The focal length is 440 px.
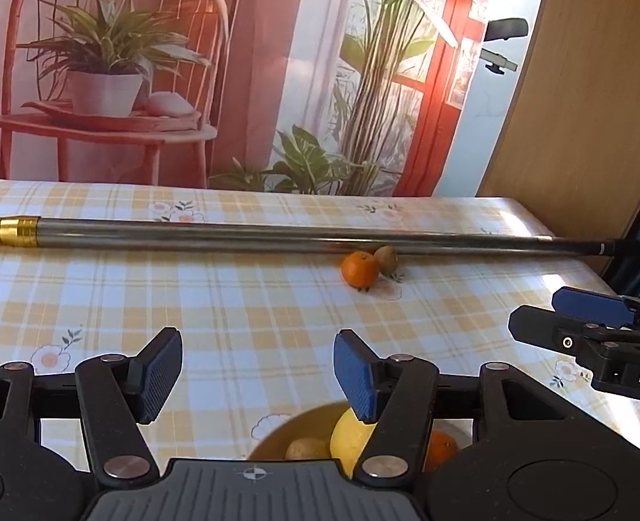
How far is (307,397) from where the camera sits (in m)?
0.320

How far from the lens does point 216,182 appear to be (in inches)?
33.57

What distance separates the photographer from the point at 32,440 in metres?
0.062

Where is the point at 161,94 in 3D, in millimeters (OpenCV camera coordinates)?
(-279, -298, 709)

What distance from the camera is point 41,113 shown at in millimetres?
659

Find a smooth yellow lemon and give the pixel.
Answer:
(349,432)

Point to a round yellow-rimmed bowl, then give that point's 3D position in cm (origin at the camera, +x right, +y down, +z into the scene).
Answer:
(269,441), at (-2.8, 11.1, 25.2)

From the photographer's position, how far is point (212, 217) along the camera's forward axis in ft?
1.577

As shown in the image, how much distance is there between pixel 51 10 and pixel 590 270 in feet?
3.224

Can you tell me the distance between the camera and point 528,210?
30.75 inches

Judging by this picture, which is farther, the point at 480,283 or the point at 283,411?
the point at 480,283

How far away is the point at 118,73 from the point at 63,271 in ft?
1.561

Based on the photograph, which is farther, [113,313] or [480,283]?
[480,283]

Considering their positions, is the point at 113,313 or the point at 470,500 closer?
the point at 470,500

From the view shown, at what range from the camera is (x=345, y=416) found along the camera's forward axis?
0.851 feet

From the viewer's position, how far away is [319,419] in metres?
0.278

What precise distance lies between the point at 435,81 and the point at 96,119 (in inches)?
26.12

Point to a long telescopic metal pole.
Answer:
[264, 237]

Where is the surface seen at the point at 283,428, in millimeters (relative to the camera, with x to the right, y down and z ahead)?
(-20, 106, 262)

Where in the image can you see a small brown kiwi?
(306, 447)

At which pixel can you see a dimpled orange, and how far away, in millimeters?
(439, 447), 265 millimeters

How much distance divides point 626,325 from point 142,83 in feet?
2.523
